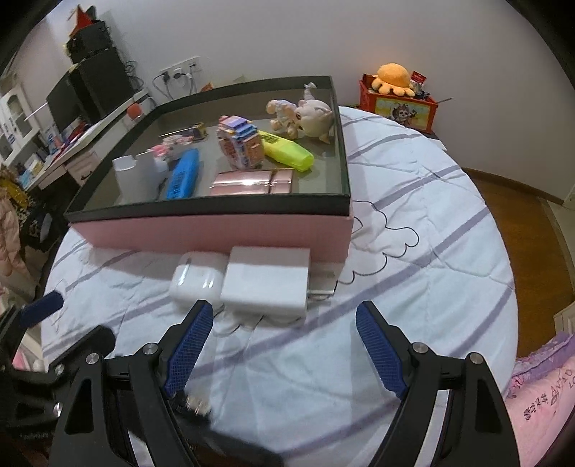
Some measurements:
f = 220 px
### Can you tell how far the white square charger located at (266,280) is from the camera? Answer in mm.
About 124 millimeters

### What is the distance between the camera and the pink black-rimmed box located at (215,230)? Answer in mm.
About 133 millimeters

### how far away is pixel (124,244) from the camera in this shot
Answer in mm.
About 171 millimeters

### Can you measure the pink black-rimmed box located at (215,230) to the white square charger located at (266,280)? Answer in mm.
About 44 millimeters

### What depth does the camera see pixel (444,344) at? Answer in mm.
About 100 millimeters

